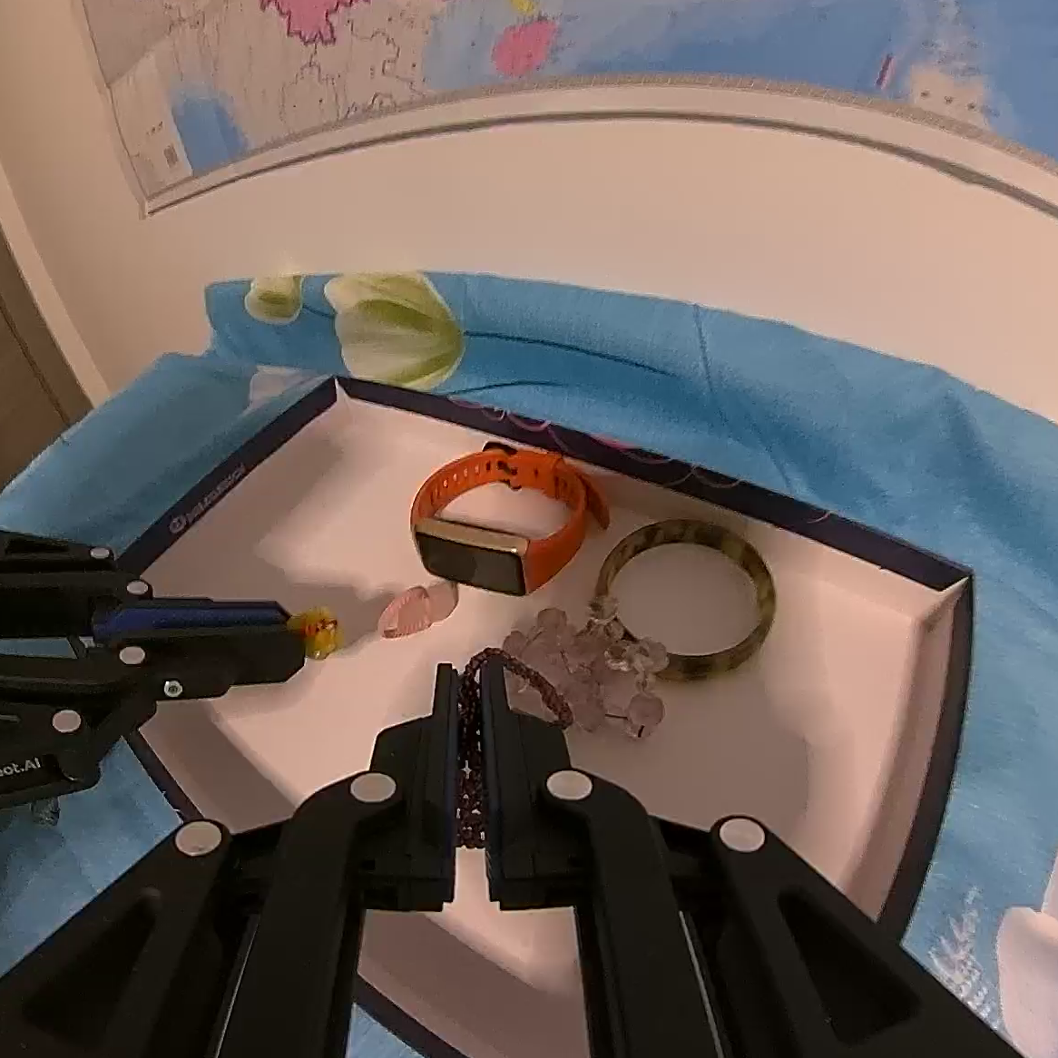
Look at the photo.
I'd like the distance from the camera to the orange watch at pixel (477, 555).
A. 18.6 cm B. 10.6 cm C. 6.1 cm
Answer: A. 18.6 cm
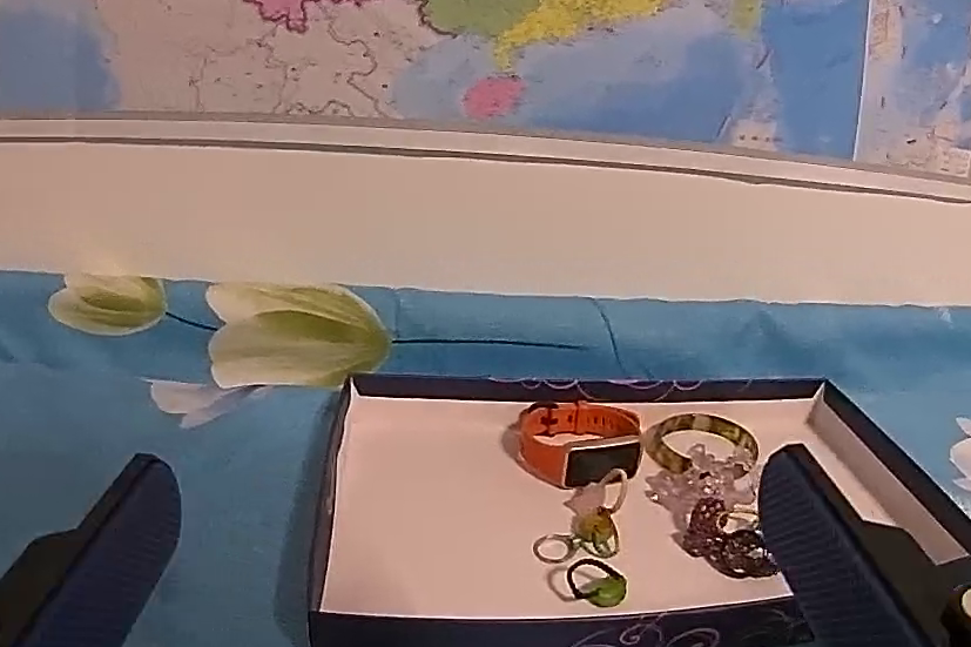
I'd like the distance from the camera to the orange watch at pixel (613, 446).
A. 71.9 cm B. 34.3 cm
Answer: B. 34.3 cm
